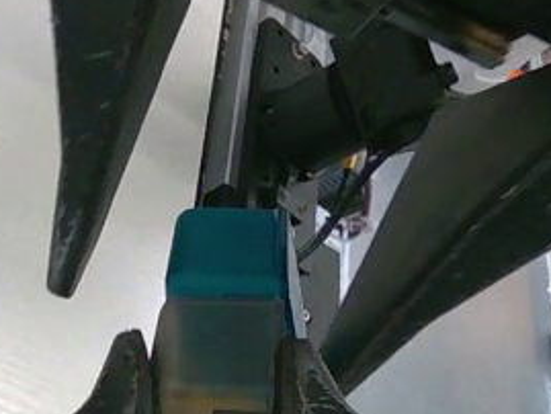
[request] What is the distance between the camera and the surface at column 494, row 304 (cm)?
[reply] 77.9cm or so.
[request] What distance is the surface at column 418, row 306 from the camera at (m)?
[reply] Roughly 0.156m from the viewpoint.
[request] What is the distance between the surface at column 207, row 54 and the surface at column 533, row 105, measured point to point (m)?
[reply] Around 0.437m, point to point.
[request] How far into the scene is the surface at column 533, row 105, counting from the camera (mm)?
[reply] The camera is 141mm from the surface at column 533, row 105.
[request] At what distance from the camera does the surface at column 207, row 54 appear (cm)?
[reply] I'd estimate 55.9cm.
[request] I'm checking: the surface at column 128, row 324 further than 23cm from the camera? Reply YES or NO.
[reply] YES
